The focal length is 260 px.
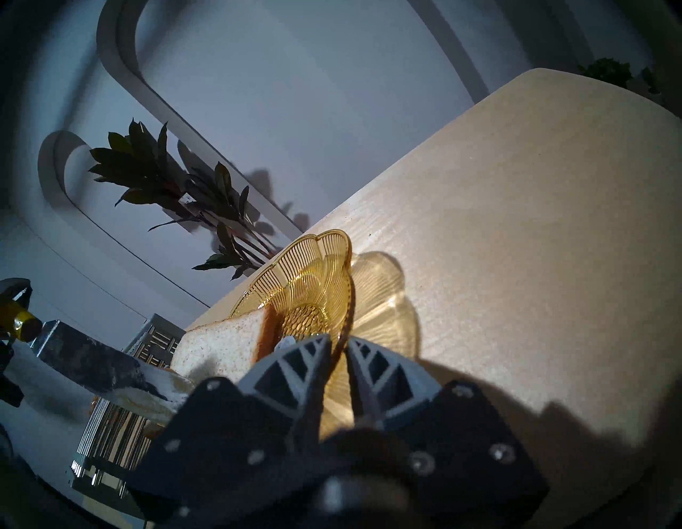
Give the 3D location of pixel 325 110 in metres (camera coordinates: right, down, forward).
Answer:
(-0.068, -0.859, 1.380)

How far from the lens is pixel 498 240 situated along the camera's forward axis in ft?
0.466

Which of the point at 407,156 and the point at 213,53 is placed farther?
the point at 213,53

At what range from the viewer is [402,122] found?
1.250 meters

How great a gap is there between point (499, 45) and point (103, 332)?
3.506 metres

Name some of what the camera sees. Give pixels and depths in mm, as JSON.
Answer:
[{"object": "bread", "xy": [222, 342], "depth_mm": 208}, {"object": "blade", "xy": [92, 362], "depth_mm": 129}]

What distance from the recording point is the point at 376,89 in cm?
116.0

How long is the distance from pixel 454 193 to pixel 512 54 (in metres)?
1.657

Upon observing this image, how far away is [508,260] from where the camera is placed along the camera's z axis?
13.1cm

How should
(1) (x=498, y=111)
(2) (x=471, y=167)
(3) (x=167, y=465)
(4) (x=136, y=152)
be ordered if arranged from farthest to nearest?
(4) (x=136, y=152) → (1) (x=498, y=111) → (2) (x=471, y=167) → (3) (x=167, y=465)

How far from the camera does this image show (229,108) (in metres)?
1.384

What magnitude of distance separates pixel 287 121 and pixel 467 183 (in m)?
1.498

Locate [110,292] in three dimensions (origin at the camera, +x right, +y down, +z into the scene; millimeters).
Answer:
(-2064, 249, 2081)

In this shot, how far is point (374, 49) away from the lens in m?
1.049

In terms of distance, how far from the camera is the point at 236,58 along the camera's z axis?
121.8 centimetres

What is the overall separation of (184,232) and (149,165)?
2.474ft

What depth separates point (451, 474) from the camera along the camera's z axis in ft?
0.168
